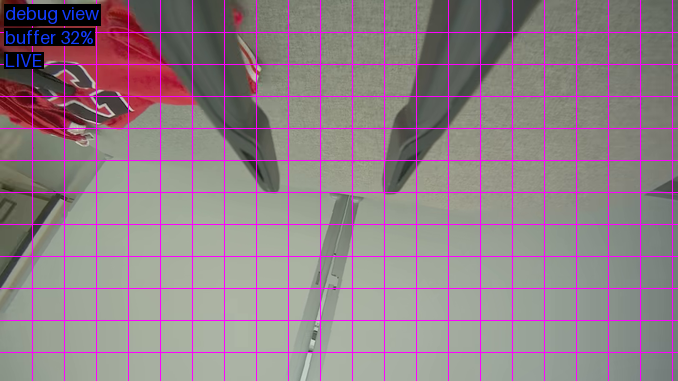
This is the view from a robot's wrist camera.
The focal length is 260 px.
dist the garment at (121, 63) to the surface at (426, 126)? The distance is about 286 mm.
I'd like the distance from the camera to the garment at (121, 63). Roughly 221 mm.
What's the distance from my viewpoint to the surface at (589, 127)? 234 mm from the camera.
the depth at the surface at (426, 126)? 72 mm, roughly.
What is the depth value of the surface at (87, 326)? It's 716 mm away.
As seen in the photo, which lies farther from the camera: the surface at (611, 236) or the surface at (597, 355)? The surface at (611, 236), I'd say.
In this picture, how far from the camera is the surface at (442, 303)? About 648 mm.
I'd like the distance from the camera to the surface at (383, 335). Roughly 630 mm.
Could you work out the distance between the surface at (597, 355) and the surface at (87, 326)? I get 1341 mm.
